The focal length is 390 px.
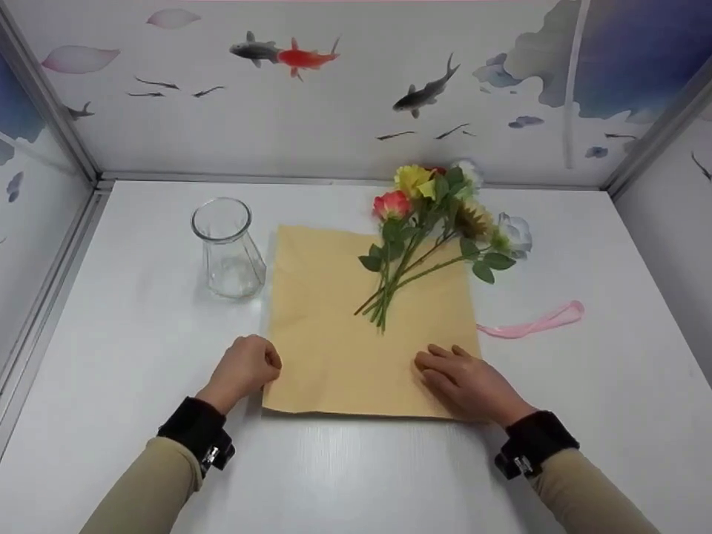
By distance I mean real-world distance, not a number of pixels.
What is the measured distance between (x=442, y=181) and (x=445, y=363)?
376mm

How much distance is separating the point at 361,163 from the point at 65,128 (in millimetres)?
629

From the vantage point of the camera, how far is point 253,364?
0.521 meters

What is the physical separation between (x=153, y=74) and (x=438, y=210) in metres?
0.603

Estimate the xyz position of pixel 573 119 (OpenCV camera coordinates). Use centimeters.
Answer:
(42.9, -29.5, 83.5)

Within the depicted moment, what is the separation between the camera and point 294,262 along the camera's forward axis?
0.738 meters

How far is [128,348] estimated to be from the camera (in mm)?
616

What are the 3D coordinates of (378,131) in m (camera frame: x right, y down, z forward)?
(0.044, -0.284, 0.832)

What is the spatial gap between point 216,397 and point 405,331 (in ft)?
1.166

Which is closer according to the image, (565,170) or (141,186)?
(141,186)

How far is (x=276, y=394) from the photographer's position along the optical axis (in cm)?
59.2

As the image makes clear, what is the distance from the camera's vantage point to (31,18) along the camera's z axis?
2.022 ft

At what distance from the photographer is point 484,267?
31.42 inches

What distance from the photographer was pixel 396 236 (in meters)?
0.789

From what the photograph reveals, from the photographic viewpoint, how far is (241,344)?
0.544 m

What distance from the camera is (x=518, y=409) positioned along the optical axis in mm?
544

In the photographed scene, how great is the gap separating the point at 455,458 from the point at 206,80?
2.546 feet

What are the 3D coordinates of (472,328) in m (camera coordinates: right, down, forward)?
(0.203, 0.109, 0.725)

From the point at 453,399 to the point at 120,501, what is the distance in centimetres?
44.3
